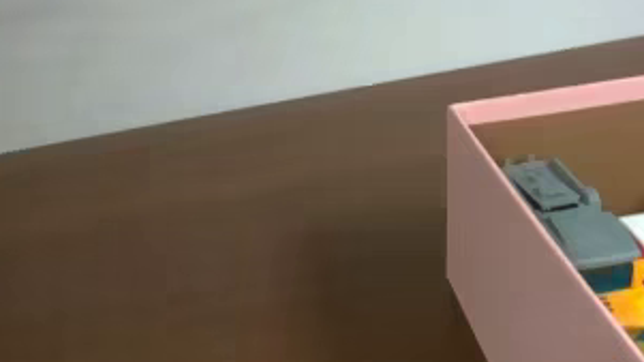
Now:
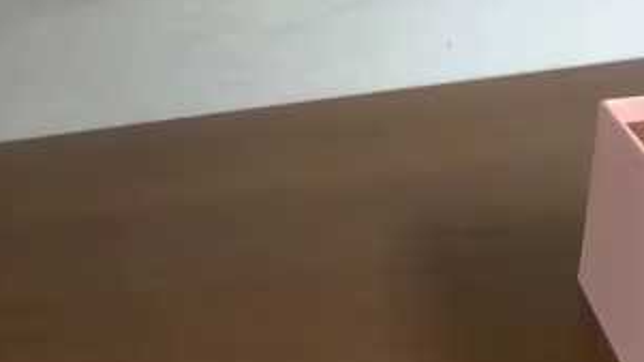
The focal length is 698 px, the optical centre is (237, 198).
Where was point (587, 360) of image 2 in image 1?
[455, 352]
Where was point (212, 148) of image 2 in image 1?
[103, 170]
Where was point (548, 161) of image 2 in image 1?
[423, 163]
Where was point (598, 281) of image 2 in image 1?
[461, 276]
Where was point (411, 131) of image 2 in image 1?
[297, 142]
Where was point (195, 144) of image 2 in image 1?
[86, 166]
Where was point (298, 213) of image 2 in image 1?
[187, 229]
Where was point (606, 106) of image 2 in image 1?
[452, 110]
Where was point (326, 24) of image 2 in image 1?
[209, 41]
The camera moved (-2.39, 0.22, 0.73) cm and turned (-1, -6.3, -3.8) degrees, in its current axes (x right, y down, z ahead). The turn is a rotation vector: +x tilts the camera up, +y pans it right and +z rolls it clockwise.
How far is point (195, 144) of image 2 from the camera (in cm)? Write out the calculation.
Same point in image 1: (86, 166)
Lens distortion: small
Corrected for the turn = (86, 166) rotated by (1, 6.3, 3.8) degrees = (167, 147)
Disparity in x = 167 − 195 = -28 px
Pixels from centre = 167 − 237 = -70 px
Depth = (focal length × move right − pixels from centre × move ahead) ÷ disparity = (698 × (-2.39) − (-70) × 0.73) ÷ (-28) = (-1668.22 − (-51.1)) ÷ (-28) = -1617.12 ÷ (-28) = 57.8 cm
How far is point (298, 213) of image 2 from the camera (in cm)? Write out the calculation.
Same point in image 1: (187, 229)
Lens distortion: small
Corrected for the turn = (187, 229) rotated by (1, 6.3, 3.8) degrees = (262, 216)
Disparity in x = 262 − 298 = -36 px
Pixels from centre = 262 − 237 = 25 px
Depth = (focal length × move right − pixels from centre × move ahead) ÷ disparity = (698 × (-2.39) − 25 × 0.73) ÷ (-36) = (-1668.22 − 18.25) ÷ (-36) = -1686.47 ÷ (-36) = 46.8 cm
